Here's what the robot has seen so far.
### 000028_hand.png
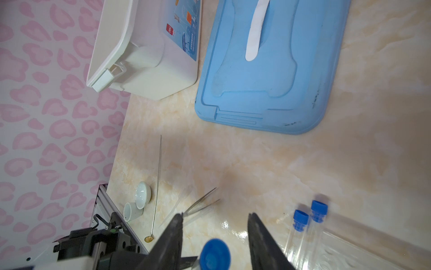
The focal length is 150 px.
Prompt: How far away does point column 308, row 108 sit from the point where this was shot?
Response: The camera sees point column 308, row 108 at a depth of 19.0 centimetres.

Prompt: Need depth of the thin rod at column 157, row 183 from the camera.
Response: The camera sees the thin rod at column 157, row 183 at a depth of 40.0 centimetres.

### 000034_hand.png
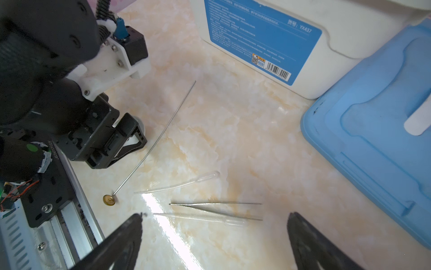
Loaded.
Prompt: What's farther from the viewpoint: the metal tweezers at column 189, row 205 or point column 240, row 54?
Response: Of the metal tweezers at column 189, row 205 and point column 240, row 54, the camera is farther from point column 240, row 54.

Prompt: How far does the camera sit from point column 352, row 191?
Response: The image puts point column 352, row 191 at a depth of 22.0 centimetres.

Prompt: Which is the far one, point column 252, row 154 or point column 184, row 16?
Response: Measured from the camera, the farther of point column 252, row 154 and point column 184, row 16 is point column 184, row 16.

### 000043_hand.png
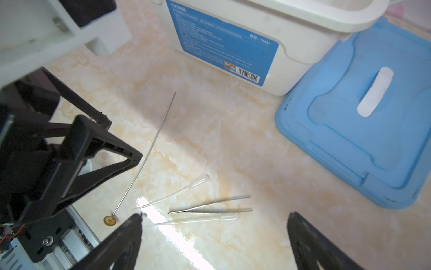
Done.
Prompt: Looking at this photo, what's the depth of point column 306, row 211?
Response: The camera sees point column 306, row 211 at a depth of 24.7 centimetres.

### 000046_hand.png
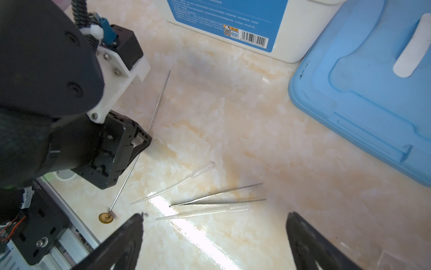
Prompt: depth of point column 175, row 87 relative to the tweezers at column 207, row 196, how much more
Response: From the viewpoint, point column 175, row 87 is farther than the tweezers at column 207, row 196 by approximately 4.9 centimetres.

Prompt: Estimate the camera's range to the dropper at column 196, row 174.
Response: The estimated depth of the dropper at column 196, row 174 from the camera is 23.2 centimetres.

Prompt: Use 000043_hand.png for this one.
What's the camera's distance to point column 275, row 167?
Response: Point column 275, row 167 is at a depth of 26.7 centimetres.

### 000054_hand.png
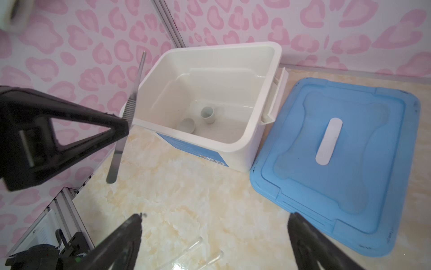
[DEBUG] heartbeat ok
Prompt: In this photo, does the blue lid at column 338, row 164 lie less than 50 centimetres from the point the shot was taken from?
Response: yes

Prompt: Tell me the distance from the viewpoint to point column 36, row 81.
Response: Measured from the camera, point column 36, row 81 is 43.7 centimetres away.

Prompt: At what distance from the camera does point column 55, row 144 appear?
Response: Point column 55, row 144 lies at roughly 13.0 centimetres from the camera.

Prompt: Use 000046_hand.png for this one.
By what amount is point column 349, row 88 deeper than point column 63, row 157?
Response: From the viewpoint, point column 349, row 88 is farther than point column 63, row 157 by approximately 9.7 centimetres.

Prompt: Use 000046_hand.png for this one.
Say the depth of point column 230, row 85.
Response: From the lens, point column 230, row 85 is about 25.6 centimetres away.

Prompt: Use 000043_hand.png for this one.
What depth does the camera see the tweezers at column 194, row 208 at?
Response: Measured from the camera, the tweezers at column 194, row 208 are 25.7 centimetres away.

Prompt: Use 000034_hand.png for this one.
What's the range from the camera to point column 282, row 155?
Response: Point column 282, row 155 lies at roughly 24.5 centimetres from the camera.

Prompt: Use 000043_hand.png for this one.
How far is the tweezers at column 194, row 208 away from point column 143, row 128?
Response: The tweezers at column 194, row 208 and point column 143, row 128 are 17.4 centimetres apart.

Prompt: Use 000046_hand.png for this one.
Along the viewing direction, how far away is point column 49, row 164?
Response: From the look of it, point column 49, row 164 is 11.5 centimetres from the camera.

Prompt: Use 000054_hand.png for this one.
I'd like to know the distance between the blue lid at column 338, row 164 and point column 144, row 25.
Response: The distance separating the blue lid at column 338, row 164 and point column 144, row 25 is roughly 76.8 centimetres.

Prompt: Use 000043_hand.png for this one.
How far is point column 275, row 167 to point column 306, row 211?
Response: A straight line from point column 275, row 167 to point column 306, row 211 would be 7.8 centimetres long.

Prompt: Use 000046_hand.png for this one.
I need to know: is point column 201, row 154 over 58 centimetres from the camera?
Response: no

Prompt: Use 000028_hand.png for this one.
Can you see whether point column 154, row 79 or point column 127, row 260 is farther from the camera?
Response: Of point column 154, row 79 and point column 127, row 260, the more distant from the viewpoint is point column 154, row 79.

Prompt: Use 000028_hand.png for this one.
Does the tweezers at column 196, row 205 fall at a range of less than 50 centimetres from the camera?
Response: yes

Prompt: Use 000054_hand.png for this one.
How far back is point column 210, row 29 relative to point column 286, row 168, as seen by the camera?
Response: The distance from the camera to point column 210, row 29 minus the distance to point column 286, row 168 comes out to 25.9 centimetres.

